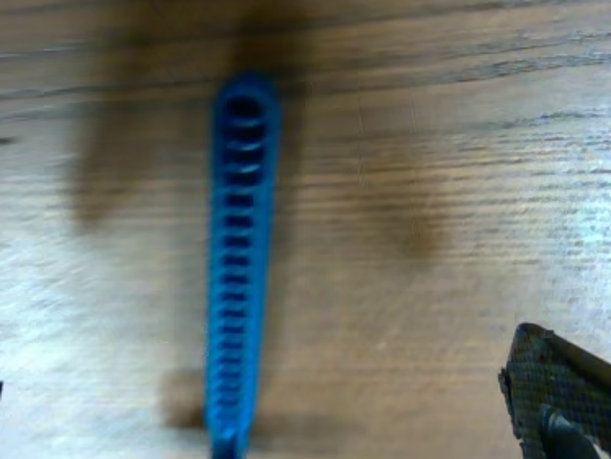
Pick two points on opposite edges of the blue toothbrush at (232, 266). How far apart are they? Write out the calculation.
Actual size ≈ 1.1 cm
Endpoints: (210, 266), (267, 268)
Size in the image = √((267 - 210)² + (268 - 266)²) = 57 px
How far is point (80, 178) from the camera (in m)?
0.104
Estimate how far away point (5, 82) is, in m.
0.095
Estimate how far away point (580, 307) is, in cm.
11.1
